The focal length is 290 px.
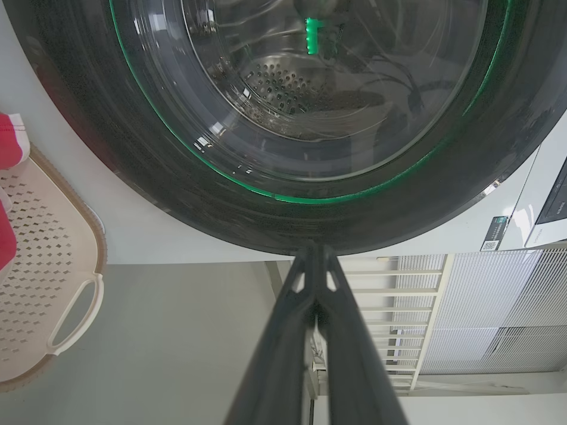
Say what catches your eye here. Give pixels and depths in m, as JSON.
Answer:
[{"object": "door", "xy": [315, 118], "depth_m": 0.352}]

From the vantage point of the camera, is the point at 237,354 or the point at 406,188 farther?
the point at 237,354

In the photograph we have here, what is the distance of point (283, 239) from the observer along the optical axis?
1.281 ft

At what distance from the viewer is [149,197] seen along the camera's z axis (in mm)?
369

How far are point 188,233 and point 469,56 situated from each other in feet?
1.392

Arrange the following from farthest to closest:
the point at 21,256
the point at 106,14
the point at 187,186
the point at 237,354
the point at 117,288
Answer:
1. the point at 237,354
2. the point at 117,288
3. the point at 21,256
4. the point at 187,186
5. the point at 106,14

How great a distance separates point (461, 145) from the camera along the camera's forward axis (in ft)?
0.959

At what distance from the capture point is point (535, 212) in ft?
1.182

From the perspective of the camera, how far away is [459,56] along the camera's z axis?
0.862 ft

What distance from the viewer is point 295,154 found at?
36.6cm

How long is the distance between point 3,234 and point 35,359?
0.529ft

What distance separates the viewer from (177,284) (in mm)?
914

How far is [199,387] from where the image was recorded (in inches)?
38.09

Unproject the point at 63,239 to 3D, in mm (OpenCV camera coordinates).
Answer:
(-323, 41, 453)

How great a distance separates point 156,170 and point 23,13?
0.170 meters

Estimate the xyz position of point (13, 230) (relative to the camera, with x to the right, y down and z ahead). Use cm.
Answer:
(-35.9, 2.4, 41.1)

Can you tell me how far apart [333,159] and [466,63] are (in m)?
0.167

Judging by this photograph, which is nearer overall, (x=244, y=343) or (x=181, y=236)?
(x=181, y=236)
